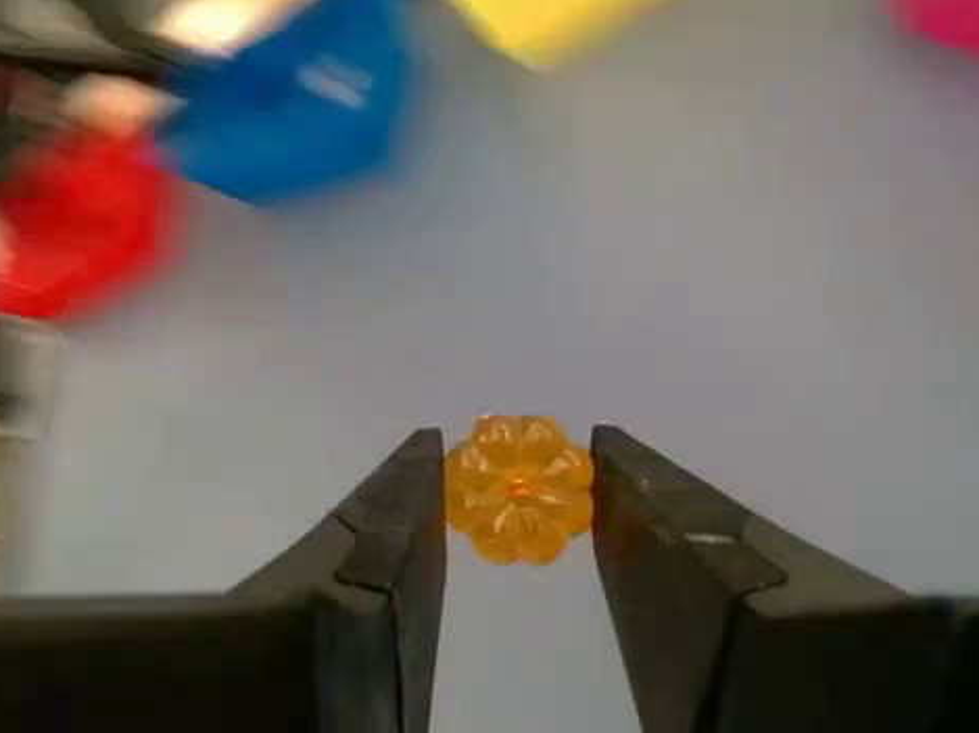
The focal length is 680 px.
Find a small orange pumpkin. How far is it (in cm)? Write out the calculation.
Pixel: (516, 485)
Edges: (518, 416), (518, 562)
Size in pixels = 562 - 416 = 146 px
Actual size: about 2.1 cm
Distance = focal length * actual size / size in pixels = 680 * 2.1 / 146 = 9.8 cm
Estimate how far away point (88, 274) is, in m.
0.471
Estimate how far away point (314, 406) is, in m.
0.343
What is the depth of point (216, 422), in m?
0.378
